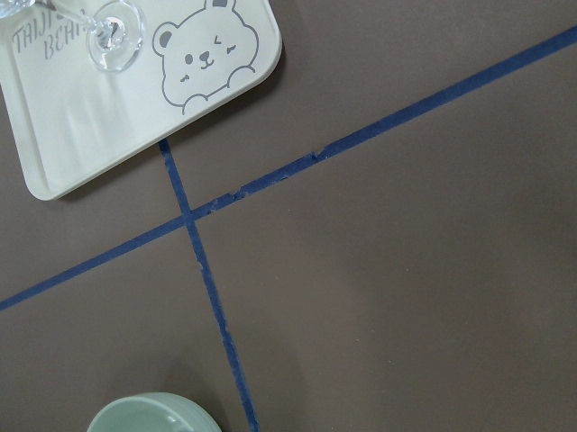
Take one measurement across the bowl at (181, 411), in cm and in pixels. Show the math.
Physical size: about 8.7 cm
Opposite edges: (98, 412), (206, 412)
Apparent size = 206 - 98 = 108 px
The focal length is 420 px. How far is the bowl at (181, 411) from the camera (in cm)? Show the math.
Depth = focal length * physical size / apparent size = 420 * 8.7 / 108 = 33.8 cm
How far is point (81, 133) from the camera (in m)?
0.422
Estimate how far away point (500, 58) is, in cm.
28.2
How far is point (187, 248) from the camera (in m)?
0.374
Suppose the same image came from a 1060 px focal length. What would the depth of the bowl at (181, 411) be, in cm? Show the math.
Depth = focal length * physical size / apparent size = 1060 * 8.7 / 108 = 85.4 cm
